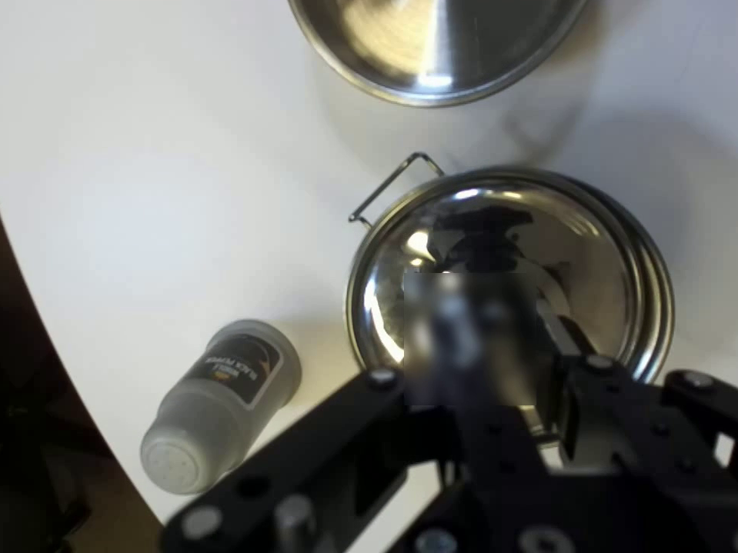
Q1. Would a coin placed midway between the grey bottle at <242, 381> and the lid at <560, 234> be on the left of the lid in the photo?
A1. Yes.

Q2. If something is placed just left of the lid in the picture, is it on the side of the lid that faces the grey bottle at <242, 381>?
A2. Yes.

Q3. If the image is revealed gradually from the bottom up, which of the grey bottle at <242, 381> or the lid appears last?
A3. The lid.

